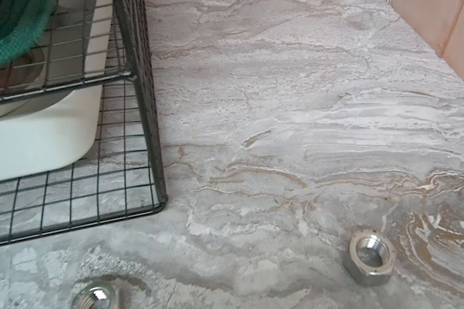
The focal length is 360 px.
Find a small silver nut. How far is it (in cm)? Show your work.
Location: (369, 259)
Edges: (360, 284), (381, 233)
Size in pixels = √((381 − 360)² + (284 − 233)²) = 55 px
Real size ≈ 2.8 cm
Depth = focal length × real size / size in pixels = 360 × 2.8 / 55 = 18.3 cm
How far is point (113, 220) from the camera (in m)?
0.209
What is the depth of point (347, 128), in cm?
26.6
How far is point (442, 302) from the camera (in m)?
0.181
